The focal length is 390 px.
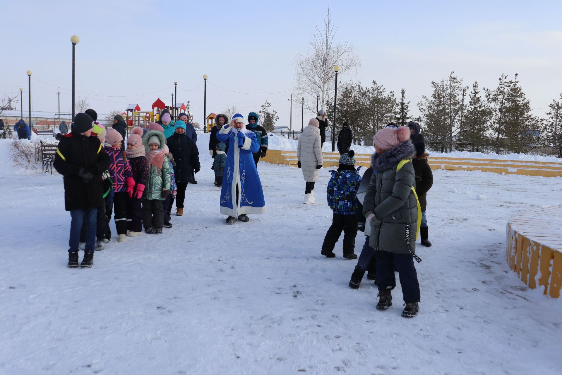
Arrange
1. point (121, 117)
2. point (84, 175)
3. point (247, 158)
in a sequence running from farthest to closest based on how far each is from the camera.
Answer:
point (121, 117)
point (247, 158)
point (84, 175)

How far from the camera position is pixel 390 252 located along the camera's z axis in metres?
3.25

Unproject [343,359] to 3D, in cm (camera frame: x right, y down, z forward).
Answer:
(40, 109, 245)

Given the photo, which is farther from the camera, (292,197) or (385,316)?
(292,197)

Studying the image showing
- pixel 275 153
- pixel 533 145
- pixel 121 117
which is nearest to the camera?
pixel 121 117

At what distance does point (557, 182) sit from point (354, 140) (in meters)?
22.5

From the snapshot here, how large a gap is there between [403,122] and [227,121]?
1285 inches

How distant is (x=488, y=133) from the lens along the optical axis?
32156mm

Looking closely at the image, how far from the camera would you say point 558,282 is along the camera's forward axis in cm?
326

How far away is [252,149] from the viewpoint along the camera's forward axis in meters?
6.16

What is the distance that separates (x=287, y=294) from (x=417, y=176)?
7.74ft

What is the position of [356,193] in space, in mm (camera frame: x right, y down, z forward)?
(754, 62, 3854)

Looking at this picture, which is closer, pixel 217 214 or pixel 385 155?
pixel 385 155

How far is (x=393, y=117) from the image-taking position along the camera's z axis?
3647cm

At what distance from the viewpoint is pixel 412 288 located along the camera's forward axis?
309 cm

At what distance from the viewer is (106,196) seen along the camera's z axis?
4.96m

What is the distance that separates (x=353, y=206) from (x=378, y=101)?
33024 mm

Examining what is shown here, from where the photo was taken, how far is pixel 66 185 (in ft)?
12.9

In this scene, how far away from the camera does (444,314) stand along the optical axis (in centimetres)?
314

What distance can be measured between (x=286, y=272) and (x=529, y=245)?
7.79ft

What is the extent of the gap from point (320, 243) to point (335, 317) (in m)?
2.11

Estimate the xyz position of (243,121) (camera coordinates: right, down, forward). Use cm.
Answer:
(-59, -105, 619)

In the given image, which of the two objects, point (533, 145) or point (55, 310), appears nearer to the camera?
point (55, 310)
